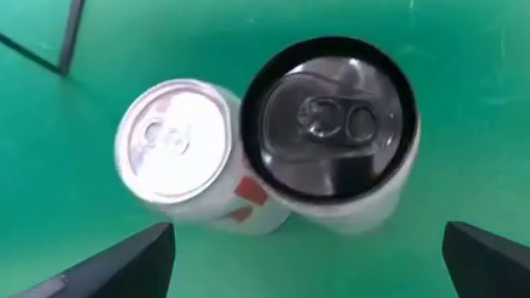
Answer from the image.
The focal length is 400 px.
| fingertip offset to the taller black-topped can @ x=331, y=113 | right 0.6 centimeters, then up 3.0 centimeters, then forward 2.9 centimeters |
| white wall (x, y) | not visible |
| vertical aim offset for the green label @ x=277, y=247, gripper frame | not in this picture |
| silver-topped can (x, y) | x=176, y=145 |
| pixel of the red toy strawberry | can't see any red toy strawberry |
